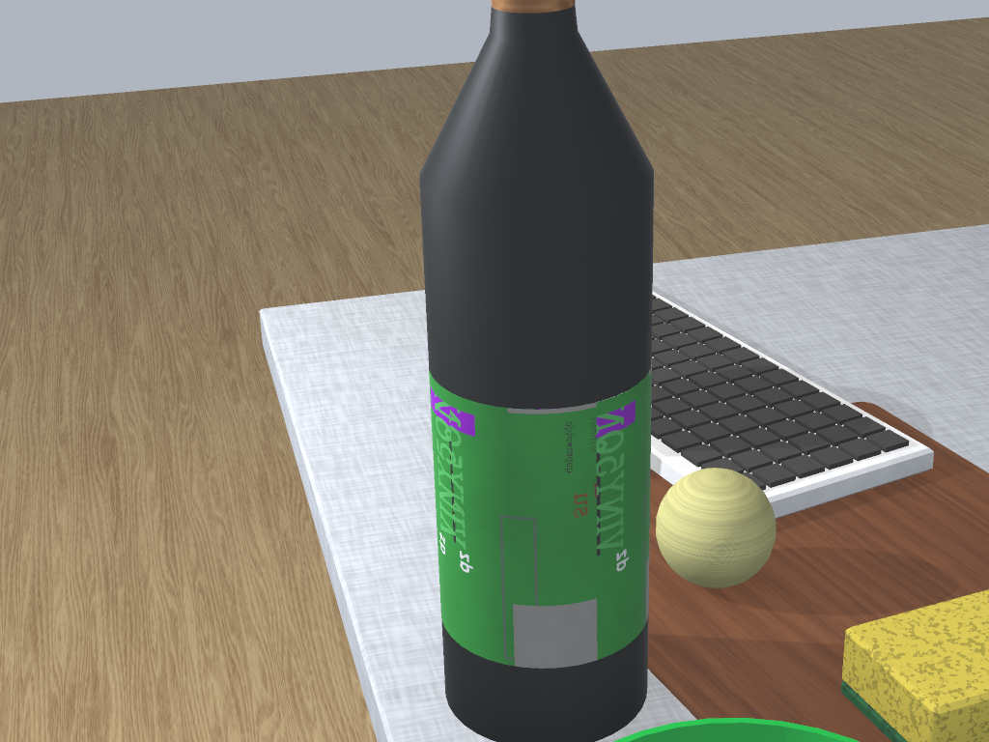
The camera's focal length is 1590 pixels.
[INFO] more remote of the bottle @ (x=540, y=386) and the ball @ (x=716, y=527): ball
[INFO] point (x=708, y=338) depth value (inches): 38.9
[INFO] point (x=968, y=313) camera distance (inches): 41.7
[INFO] camera range gap point (x=113, y=454) over point (x=907, y=457) (inches): 72.3
[INFO] viewer distance to point (x=92, y=341) (inches): 123.3
[INFO] real distance point (x=113, y=454) to the bottle @ (x=540, y=386) (inches): 86.8
